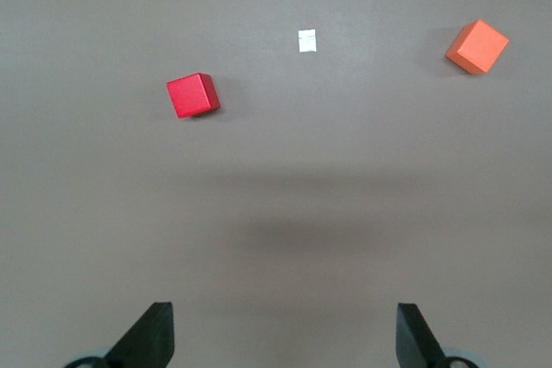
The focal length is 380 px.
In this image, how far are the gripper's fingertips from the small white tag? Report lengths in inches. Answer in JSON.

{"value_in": 17.6}

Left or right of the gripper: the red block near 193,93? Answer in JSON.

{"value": "left"}

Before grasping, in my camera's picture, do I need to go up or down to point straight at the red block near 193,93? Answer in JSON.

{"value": "up"}

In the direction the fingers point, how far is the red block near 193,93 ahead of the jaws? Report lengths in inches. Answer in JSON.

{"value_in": 13.9}

